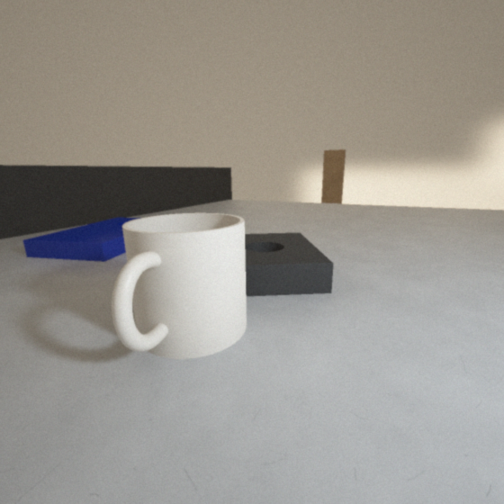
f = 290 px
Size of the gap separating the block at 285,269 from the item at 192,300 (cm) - 1.5 cm
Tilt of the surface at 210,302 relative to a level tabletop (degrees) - 90 degrees
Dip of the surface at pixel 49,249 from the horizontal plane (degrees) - 90 degrees
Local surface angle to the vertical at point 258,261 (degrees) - 89 degrees
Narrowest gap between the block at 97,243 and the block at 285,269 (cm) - 16.6 cm
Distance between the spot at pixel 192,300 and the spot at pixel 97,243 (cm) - 28.7 cm
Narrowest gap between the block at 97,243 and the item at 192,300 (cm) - 19.9 cm
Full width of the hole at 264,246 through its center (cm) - 4.9 cm
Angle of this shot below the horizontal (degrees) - 16 degrees
